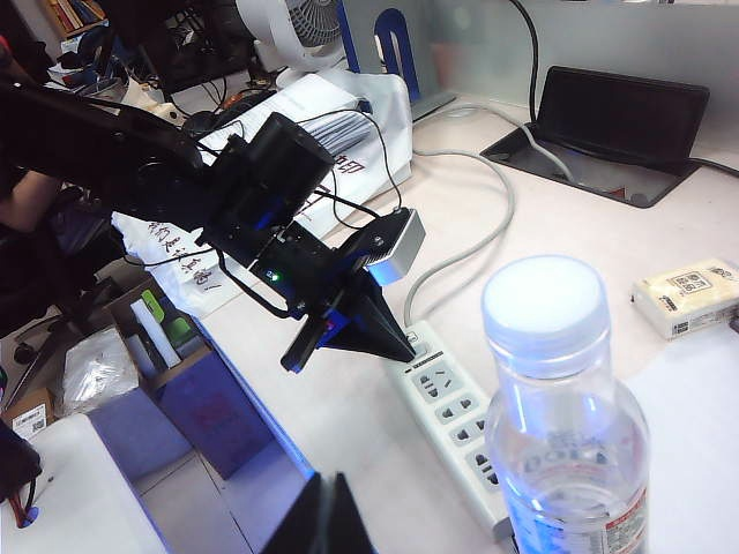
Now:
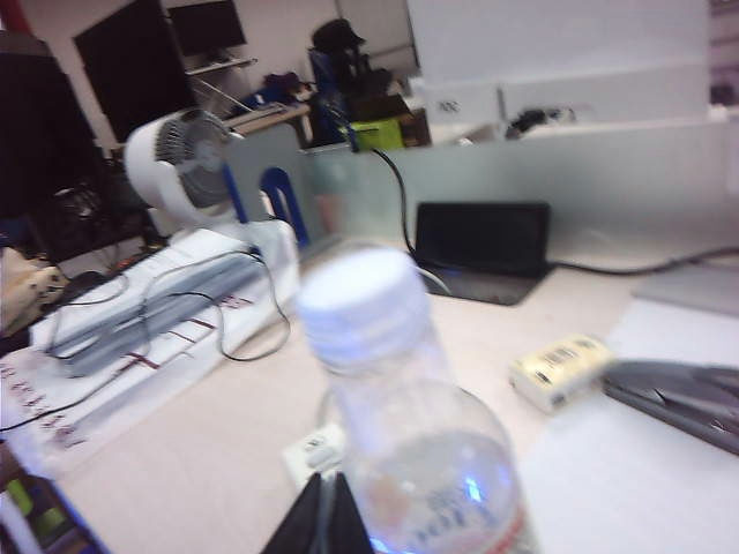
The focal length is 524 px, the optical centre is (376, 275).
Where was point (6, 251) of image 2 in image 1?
[129, 82]
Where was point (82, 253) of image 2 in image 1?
[193, 85]
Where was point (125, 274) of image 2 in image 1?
[240, 120]
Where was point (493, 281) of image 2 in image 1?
[624, 172]
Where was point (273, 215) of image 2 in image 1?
[383, 62]
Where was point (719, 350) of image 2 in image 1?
out of view
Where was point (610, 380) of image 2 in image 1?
[737, 314]
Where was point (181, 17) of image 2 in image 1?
out of view
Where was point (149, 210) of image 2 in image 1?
[255, 42]
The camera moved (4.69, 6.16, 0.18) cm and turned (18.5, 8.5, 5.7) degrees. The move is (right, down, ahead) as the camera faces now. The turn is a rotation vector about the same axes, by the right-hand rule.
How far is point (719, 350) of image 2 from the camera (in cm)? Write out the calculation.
Same point in image 1: out of view, so can't triangulate
Estimated depth ≈ 46.7 cm
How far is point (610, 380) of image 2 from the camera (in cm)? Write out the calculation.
Same point in image 1: (737, 314)
Lens distortion: small
Corrected for the turn = (737, 314) rotated by (-18.5, -8.5, -5.7) degrees = (661, 450)
Parallax in y = 450 - 380 = 70 px
Pixels from centre = 450 - 275 = 175 px
Depth = (focal length · move down - pixels from centre · move ahead) / parallax = (524 · 6.16 - 175 · 0.18) / 70 = (3227.84 - 31.5) / 70 = 3196.34 / 70 = 45.7 cm
